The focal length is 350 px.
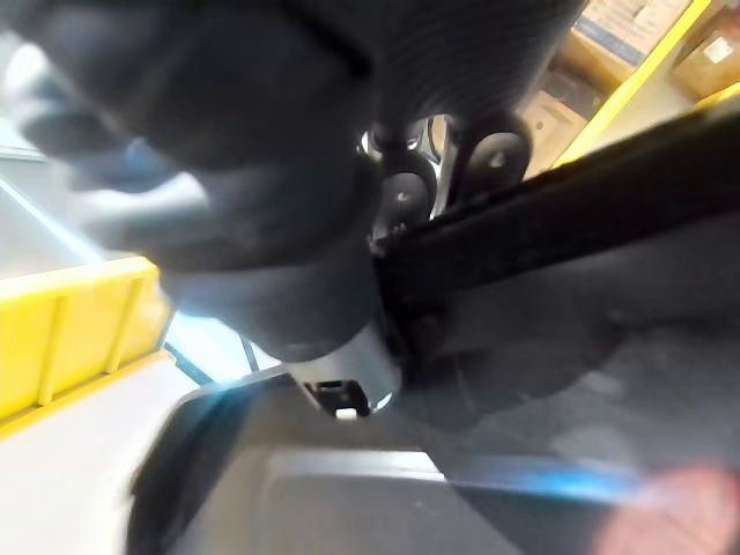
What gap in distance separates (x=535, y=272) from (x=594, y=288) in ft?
0.038

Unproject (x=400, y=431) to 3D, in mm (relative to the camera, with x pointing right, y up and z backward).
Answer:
(13, -45, -113)

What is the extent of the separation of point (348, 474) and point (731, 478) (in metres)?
0.100

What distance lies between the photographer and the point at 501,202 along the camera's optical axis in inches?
2.65

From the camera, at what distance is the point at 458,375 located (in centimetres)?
9.5

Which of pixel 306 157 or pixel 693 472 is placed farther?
pixel 693 472

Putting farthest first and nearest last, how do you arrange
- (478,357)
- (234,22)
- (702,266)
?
(478,357)
(702,266)
(234,22)

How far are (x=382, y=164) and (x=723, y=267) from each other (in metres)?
0.067

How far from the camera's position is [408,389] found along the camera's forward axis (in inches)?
4.07

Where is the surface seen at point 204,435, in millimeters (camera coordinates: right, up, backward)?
(-77, -71, -172)

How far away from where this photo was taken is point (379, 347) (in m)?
0.088

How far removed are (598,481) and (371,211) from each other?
0.292ft

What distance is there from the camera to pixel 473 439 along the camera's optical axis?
0.335 feet

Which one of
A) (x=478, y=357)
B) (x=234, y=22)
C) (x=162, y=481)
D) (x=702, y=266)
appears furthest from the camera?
(x=162, y=481)

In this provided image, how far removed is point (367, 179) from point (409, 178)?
0.033 m

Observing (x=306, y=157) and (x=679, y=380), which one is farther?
(x=679, y=380)

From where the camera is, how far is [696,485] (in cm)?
7.7

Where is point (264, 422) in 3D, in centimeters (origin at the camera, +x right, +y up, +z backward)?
(-4.0, -5.4, -14.3)

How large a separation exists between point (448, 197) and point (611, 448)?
0.246 ft

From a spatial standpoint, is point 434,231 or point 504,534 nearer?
point 434,231

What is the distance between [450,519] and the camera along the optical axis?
106 millimetres

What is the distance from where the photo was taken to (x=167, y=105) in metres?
0.041

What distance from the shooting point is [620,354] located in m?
0.078
